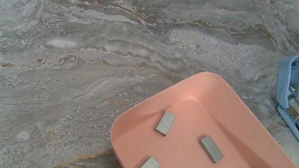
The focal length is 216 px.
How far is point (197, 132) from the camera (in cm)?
23.2
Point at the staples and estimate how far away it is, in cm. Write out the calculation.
Position in the image: (166, 122)
Opposite edges: (160, 132), (171, 112)
Span in pixels = sqrt((171 - 160)^2 + (132 - 112)^2) = 23 px
Physical span: about 2.5 cm
Distance from the camera = focal length * physical span / span in pixels = 216 * 2.5 / 23 = 23.5 cm
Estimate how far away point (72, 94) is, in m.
0.227
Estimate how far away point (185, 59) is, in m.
0.272
